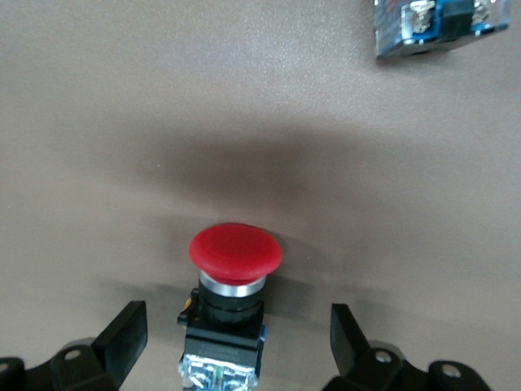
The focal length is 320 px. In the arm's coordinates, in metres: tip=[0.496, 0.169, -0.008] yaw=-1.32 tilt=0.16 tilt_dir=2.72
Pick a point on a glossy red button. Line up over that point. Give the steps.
Glossy red button: at (235, 248)
Spot straight below the gripper: (241, 311)
Offset right in the picture ~ 0.002 m
Offset up in the picture ~ 0.045 m
Picture right, in the arm's axes = (cos(yaw), sin(yaw)) = (cos(-1.32), sin(-1.32)) = (0.248, -0.969)
Picture up, in the arm's axes = (-sin(yaw), cos(yaw)) = (0.969, 0.248)
Move = offset right * picture right + offset up * picture up = 0.002 * (0.248, -0.969) + 0.045 * (0.969, 0.248) = (0.044, 0.009) m
Goal = tip + move = (0.496, 0.169) + (0.044, 0.009) = (0.540, 0.178) m
Distance to move = sqrt(0.044**2 + 0.009**2) = 0.045 m
Already lined up (within 0.02 m)? 0.045 >= 0.02, so no
